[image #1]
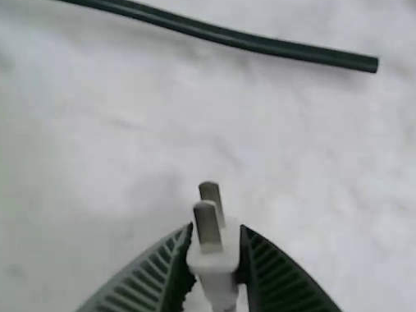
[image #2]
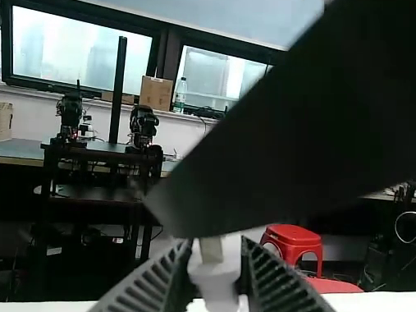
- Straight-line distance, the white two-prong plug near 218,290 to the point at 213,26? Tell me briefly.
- Roughly 223.9 cm.
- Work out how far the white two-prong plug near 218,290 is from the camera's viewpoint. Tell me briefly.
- Estimated at 11.0 cm.
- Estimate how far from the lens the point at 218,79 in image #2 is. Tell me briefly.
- Estimated at 229.2 cm.
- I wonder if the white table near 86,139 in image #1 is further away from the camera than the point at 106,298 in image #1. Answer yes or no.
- Yes
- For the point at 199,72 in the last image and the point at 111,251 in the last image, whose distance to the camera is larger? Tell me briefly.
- The point at 199,72 in the last image, by depth.
